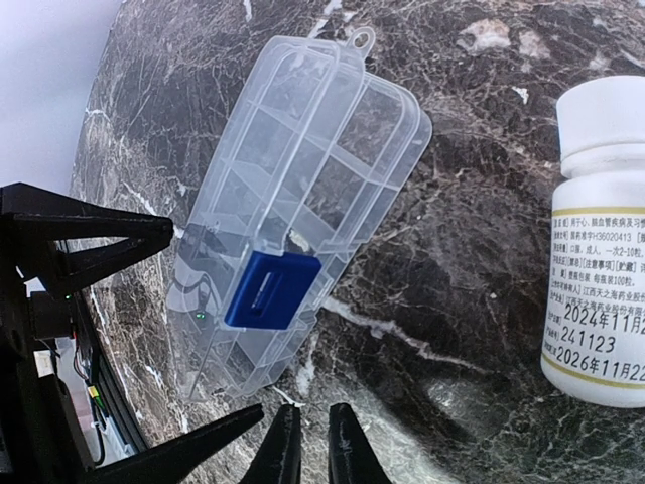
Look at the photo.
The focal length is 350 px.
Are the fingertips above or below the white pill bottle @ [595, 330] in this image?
In the image, the fingertips are below the white pill bottle @ [595, 330].
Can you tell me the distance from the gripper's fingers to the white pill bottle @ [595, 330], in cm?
Distance is 7.8 centimeters.
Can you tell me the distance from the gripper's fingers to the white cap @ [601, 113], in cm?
Distance is 10.4 centimeters.
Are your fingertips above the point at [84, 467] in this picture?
Yes.
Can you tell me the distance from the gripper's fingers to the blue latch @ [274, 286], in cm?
Distance is 4.2 centimeters.
